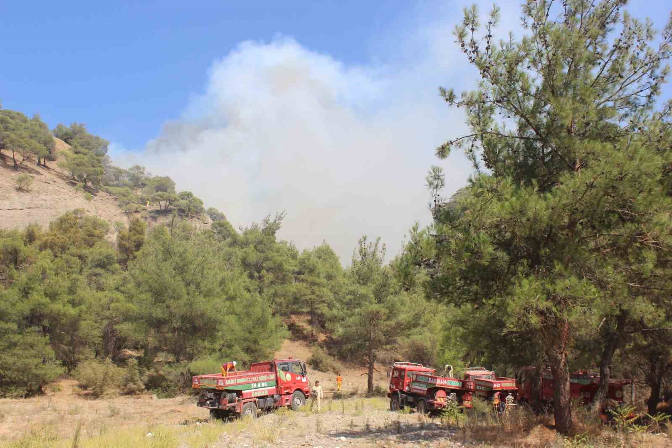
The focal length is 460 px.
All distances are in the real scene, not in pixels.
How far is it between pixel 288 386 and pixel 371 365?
11.4 m

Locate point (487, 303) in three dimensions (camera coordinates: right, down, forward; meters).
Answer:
(3.21, 1.67, 9.73)

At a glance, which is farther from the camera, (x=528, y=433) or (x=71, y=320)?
(x=71, y=320)

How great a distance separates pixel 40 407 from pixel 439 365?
2241 cm

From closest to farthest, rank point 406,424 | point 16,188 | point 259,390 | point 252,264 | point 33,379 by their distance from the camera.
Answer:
point 406,424
point 259,390
point 33,379
point 252,264
point 16,188

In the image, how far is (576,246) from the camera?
916cm

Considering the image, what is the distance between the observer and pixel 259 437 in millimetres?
11484

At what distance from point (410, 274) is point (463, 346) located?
8.04 meters

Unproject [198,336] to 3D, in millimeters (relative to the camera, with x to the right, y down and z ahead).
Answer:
(-8619, 7066, 28891)

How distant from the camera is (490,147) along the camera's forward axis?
10906 millimetres

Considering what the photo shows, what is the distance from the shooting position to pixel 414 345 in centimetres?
3531

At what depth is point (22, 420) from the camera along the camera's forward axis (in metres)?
17.1

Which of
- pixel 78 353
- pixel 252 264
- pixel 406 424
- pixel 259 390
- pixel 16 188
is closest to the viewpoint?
pixel 406 424

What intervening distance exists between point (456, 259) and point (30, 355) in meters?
26.9

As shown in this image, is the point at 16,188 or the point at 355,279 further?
the point at 16,188

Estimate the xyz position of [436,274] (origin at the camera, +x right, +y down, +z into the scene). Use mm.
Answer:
(2332, 1178, 10734)

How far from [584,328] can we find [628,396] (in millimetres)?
9908

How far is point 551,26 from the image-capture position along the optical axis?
33.3ft

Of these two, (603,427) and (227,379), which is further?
(227,379)

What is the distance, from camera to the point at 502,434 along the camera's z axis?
10.4 meters

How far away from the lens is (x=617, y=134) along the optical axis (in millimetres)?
10070

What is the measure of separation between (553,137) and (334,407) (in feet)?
51.8

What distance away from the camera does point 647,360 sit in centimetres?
1616
